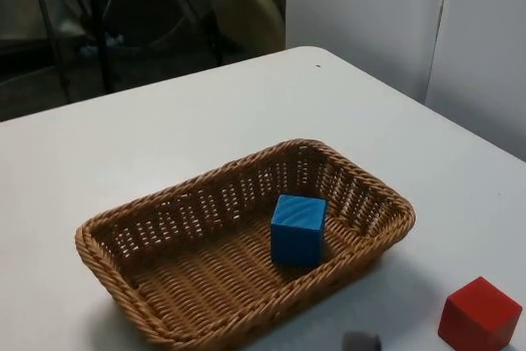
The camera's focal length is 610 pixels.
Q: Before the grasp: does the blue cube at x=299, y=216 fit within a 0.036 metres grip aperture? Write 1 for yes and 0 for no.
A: 0
